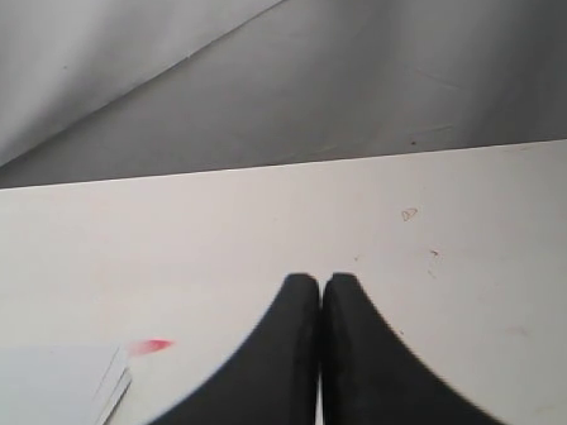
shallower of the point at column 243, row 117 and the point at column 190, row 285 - the point at column 190, row 285
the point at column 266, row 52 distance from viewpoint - 90.3 cm
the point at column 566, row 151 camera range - 62.0 cm
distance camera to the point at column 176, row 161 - 101.3 cm
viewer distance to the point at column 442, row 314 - 43.6 cm
